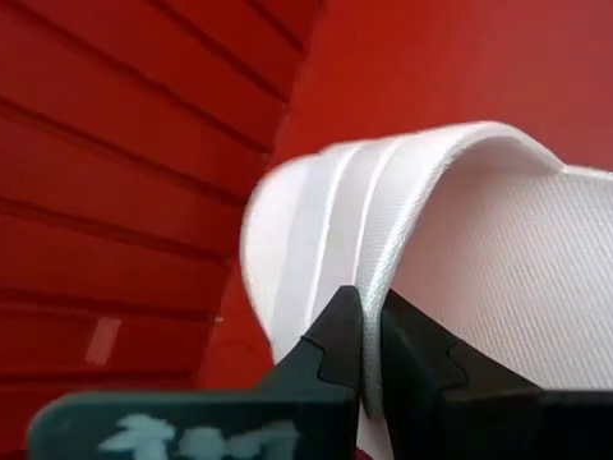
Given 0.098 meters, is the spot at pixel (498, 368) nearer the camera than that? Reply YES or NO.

YES

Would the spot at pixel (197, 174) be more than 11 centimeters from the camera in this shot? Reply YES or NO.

YES

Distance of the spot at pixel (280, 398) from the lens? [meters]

0.035 meters

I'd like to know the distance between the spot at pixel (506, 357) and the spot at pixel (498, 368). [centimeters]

8.4 centimeters

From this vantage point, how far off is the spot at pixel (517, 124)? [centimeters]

16.1 centimeters

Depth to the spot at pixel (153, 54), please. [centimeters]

17.6 centimeters

